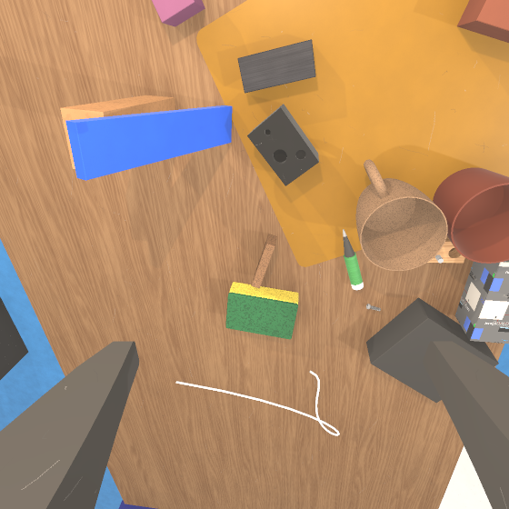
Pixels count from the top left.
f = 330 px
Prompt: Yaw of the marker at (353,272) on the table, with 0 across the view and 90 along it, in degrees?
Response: 70

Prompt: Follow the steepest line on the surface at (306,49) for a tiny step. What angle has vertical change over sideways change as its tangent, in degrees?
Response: 0

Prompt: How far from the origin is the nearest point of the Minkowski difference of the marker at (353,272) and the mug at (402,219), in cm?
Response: 2

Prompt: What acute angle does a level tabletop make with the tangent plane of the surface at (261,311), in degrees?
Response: 0

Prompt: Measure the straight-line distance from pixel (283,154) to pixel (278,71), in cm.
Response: 8

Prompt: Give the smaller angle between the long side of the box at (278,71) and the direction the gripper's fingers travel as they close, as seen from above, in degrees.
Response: 13

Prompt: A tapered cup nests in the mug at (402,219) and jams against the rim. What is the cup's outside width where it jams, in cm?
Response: 8

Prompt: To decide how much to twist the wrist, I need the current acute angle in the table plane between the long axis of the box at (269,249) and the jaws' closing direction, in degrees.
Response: 74

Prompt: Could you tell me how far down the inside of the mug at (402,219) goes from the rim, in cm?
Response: 9

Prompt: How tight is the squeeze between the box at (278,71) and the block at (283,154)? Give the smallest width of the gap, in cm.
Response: 2

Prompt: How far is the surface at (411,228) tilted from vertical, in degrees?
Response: 8

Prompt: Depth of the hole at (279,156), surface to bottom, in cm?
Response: 1

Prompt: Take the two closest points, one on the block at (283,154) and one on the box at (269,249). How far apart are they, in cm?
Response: 9

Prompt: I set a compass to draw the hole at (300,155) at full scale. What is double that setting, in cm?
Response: 1

